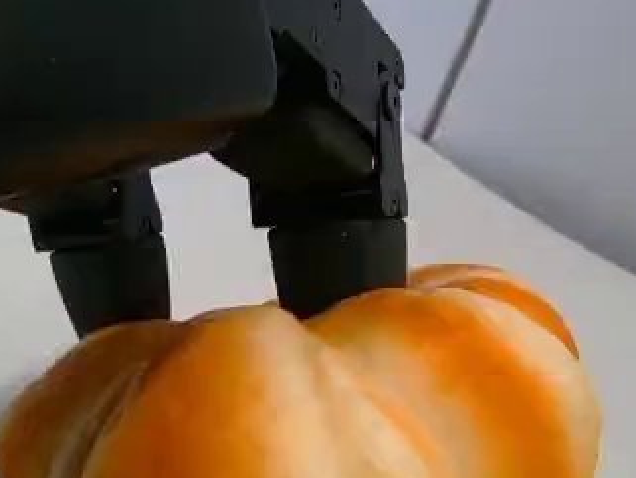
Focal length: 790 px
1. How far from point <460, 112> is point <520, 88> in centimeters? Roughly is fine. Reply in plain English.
Point <520, 88> and point <460, 112> sit about 4 cm from each other.
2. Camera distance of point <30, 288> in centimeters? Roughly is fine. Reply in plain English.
The distance between the lens and point <30, 288> is 27 cm.
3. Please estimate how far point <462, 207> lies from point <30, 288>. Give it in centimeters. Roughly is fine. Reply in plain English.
distance from point <462, 207> to point <30, 288> is roughly 24 cm
